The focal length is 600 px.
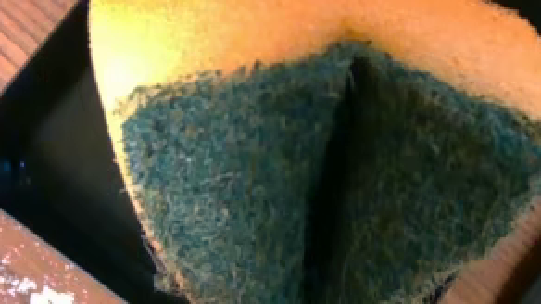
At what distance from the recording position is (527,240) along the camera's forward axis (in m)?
0.283

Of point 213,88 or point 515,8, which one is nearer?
point 213,88

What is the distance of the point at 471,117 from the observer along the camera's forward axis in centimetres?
5.9

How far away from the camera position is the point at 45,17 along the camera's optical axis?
0.273 m

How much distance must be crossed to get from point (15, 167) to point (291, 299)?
0.222 meters

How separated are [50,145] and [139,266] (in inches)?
2.60

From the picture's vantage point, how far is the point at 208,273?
0.220 ft

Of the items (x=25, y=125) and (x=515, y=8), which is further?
(x=515, y=8)

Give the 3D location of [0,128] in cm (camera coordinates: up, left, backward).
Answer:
(0.9, 10.7, -24.2)

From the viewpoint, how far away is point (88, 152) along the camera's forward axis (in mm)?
270

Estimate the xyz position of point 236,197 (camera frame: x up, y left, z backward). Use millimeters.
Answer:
(-5, 4, -63)

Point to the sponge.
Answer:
(323, 158)

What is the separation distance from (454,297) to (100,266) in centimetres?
16.0

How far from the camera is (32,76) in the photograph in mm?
239

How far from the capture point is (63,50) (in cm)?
24.8

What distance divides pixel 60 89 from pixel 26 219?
0.188 ft

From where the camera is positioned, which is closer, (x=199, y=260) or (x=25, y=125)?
(x=199, y=260)

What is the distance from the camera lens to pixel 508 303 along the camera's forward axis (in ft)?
0.926
